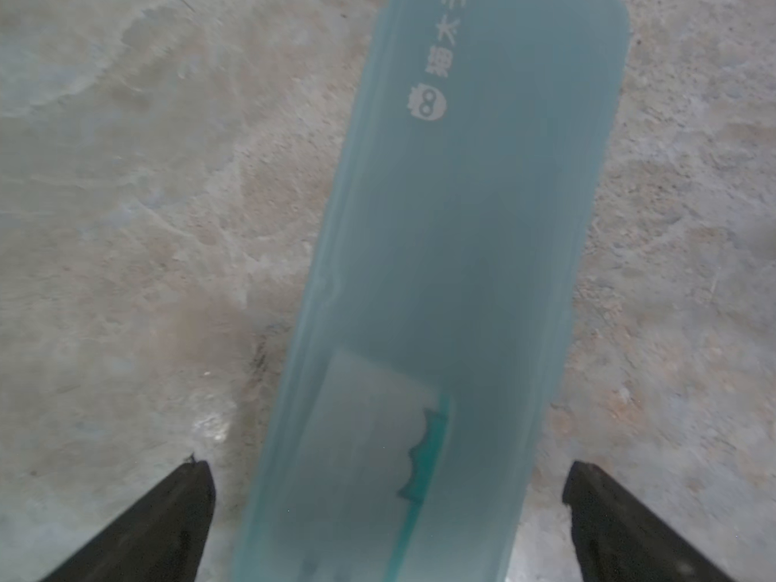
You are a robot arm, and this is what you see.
(1) Work out how far the gripper fingertips are from the teal case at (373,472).
Solution: The fingertips are 0.9 cm from the teal case.
